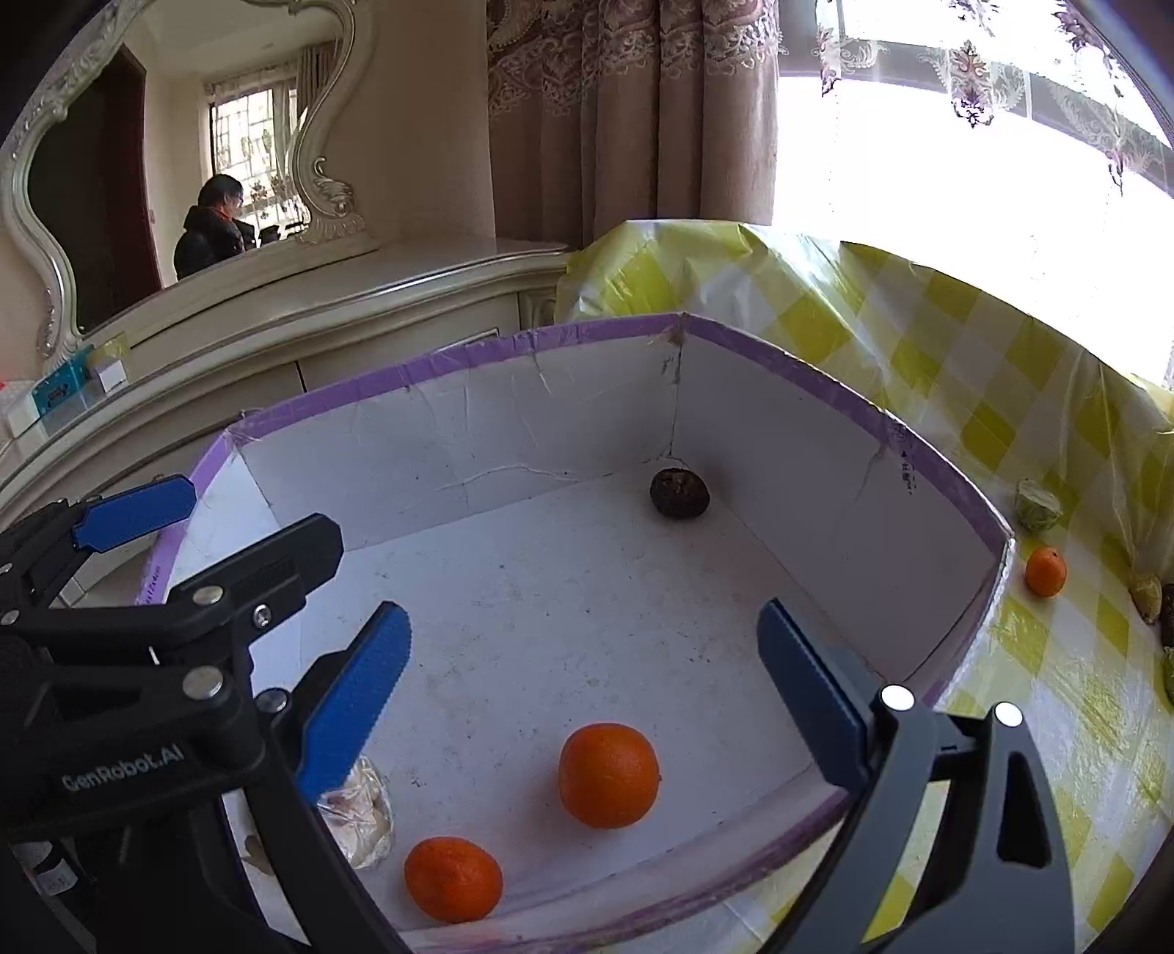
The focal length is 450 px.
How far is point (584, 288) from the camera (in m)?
0.279
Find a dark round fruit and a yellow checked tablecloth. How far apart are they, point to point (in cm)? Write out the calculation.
Dark round fruit: at (679, 494), depth ≈ 29.5 cm
Yellow checked tablecloth: at (954, 353), depth ≈ 34.9 cm
Difference across the image ≈ 36.4 cm
Depth difference = 34.9 - 29.5 = 5.4 cm
Total distance = √(difference across the image² + depth difference²) = √(36.4² + 5.4²) = 36.8 cm
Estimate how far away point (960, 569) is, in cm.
14.1
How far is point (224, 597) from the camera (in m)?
0.067
